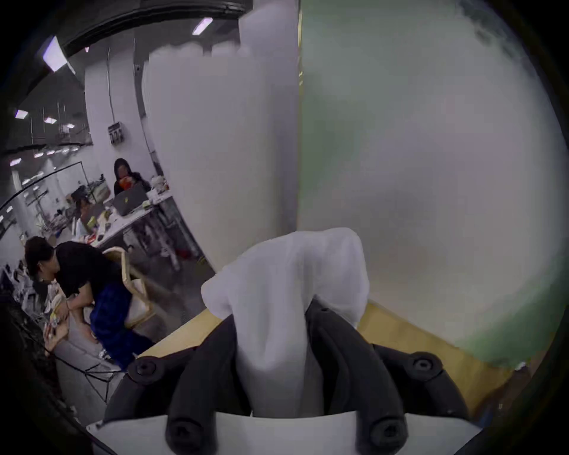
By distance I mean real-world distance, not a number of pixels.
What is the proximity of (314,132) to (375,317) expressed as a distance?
1.719 ft

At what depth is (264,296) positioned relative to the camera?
3.40 inches

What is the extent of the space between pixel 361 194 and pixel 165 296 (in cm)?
166.6

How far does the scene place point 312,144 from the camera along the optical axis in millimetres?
372

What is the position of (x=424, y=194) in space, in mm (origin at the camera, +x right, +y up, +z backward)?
(267, 64, -245)

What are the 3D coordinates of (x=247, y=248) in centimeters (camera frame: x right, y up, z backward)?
(-11.3, -6.2, -50.6)

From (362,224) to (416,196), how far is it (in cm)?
14.4

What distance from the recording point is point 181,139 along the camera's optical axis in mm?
253

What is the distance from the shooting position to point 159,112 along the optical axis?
199 millimetres

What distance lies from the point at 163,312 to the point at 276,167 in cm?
142.0

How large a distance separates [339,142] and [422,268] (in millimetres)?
341

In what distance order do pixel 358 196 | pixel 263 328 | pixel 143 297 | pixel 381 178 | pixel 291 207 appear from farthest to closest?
1. pixel 143 297
2. pixel 291 207
3. pixel 358 196
4. pixel 381 178
5. pixel 263 328

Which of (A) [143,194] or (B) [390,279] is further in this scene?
(A) [143,194]

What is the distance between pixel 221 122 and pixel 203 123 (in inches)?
1.62

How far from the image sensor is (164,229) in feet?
5.38

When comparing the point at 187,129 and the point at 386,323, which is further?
the point at 386,323

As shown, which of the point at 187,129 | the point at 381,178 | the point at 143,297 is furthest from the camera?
the point at 143,297

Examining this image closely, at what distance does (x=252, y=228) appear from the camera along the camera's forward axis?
0.49 metres

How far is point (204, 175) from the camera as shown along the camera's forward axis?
12.66 inches

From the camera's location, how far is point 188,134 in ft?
0.84

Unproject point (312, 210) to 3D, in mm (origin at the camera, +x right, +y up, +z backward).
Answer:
(77, 48, -465)

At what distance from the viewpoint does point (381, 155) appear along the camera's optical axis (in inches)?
10.91
